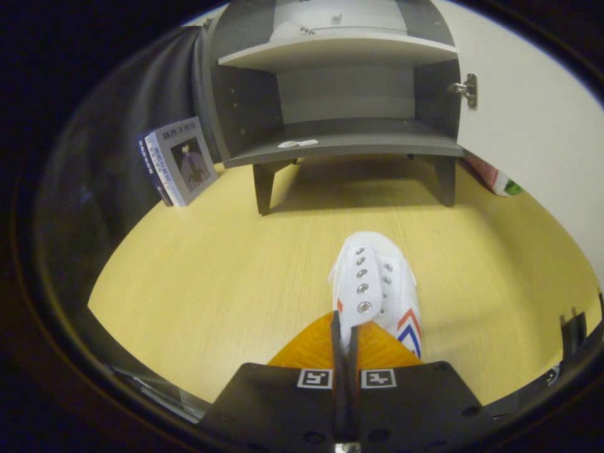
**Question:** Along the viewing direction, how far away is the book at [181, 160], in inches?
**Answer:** 17.0 inches

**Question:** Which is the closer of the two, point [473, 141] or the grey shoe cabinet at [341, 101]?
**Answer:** point [473, 141]

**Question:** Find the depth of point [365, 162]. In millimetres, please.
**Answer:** 486 millimetres

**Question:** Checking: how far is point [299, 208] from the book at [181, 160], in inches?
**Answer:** 13.8 inches

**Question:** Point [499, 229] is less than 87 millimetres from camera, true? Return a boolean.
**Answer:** false

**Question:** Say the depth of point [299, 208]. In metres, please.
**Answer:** 0.362 metres

